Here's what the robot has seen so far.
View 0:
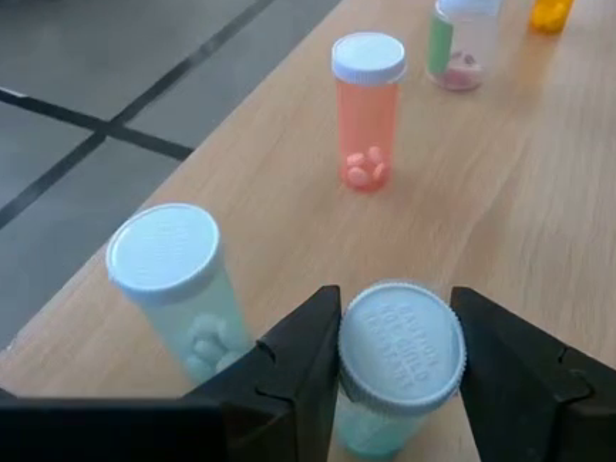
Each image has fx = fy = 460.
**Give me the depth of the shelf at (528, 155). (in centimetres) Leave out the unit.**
20

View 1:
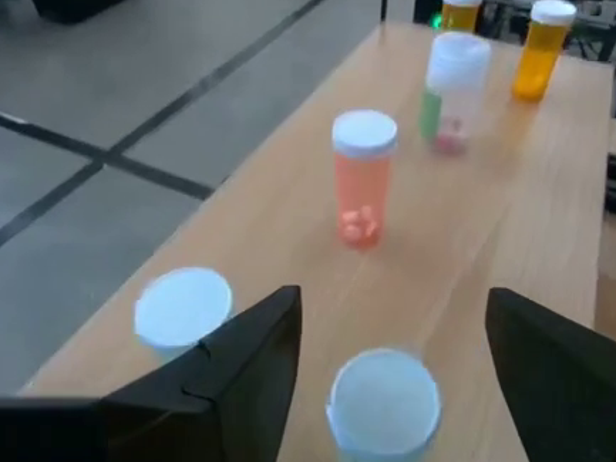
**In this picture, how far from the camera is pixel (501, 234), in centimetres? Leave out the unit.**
22

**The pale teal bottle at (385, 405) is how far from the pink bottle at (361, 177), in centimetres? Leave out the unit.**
11

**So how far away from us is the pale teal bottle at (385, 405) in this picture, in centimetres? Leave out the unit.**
10

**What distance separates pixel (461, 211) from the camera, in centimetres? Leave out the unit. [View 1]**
23

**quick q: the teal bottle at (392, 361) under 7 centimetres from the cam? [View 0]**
No.

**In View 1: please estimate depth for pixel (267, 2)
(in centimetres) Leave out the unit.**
302

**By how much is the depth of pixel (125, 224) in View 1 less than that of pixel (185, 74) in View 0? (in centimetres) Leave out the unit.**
45

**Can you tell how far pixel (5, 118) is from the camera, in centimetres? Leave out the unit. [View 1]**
216

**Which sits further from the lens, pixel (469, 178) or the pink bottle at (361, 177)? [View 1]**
pixel (469, 178)

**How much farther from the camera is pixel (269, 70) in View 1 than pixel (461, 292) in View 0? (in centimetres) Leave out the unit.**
229

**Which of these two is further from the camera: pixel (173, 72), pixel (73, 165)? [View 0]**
pixel (173, 72)

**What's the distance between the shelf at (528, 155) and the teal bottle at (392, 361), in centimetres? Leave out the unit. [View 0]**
15

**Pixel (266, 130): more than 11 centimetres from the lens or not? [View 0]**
Yes.

